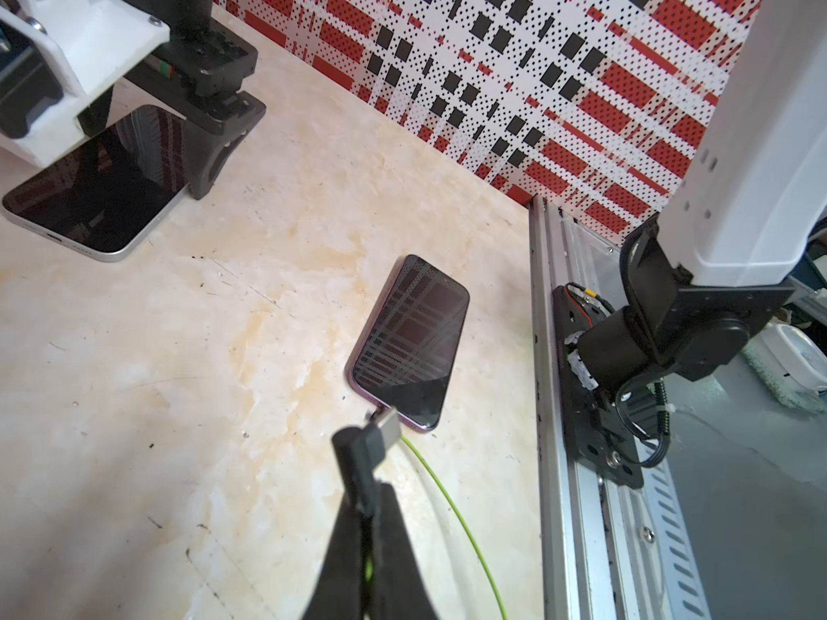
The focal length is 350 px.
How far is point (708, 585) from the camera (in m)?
0.263
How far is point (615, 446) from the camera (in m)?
0.290
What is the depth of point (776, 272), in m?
0.213
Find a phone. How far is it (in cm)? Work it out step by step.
Location: (400, 367)
Edge pixels: (373, 320), (454, 360)
Size in pixels = sqrt((454 - 373)**2 + (360 - 320)**2) = 90 px
Real size ~ 7.2 cm
Depth = focal length * real size / size in pixels = 350 * 7.2 / 90 = 28.0 cm
